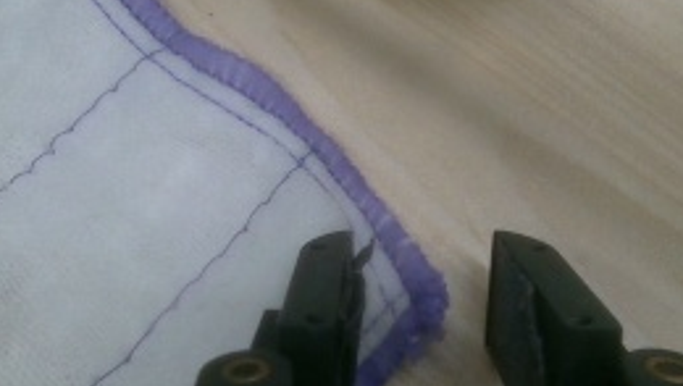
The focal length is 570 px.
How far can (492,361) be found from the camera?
109 millimetres

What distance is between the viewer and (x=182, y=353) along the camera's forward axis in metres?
0.097

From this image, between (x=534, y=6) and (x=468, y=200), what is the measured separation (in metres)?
0.051

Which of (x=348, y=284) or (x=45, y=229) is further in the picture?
(x=45, y=229)

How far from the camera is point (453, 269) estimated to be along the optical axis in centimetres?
11.6

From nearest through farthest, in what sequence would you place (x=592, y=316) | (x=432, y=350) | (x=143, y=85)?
(x=592, y=316) < (x=432, y=350) < (x=143, y=85)

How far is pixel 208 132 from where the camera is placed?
0.129m

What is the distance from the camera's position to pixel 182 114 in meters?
0.130

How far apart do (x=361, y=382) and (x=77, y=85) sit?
92 mm

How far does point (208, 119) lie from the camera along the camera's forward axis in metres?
0.130

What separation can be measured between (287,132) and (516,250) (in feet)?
0.198

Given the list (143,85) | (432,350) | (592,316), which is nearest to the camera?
(592,316)

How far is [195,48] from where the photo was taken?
13.5cm

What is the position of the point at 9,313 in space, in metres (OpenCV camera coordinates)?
(-0.068, 0.025, 0.118)

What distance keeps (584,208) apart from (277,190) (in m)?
0.065

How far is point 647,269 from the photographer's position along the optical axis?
11.3 cm

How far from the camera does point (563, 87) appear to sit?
0.127 meters

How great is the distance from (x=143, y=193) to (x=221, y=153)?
1.9 centimetres

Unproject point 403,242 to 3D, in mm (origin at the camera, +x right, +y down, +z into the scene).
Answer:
(13, 10, 118)

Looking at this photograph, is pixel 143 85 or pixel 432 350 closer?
pixel 432 350

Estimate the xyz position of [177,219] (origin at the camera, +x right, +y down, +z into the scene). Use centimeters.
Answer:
(-3.5, 0.6, 12.3)

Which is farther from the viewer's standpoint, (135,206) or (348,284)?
(135,206)
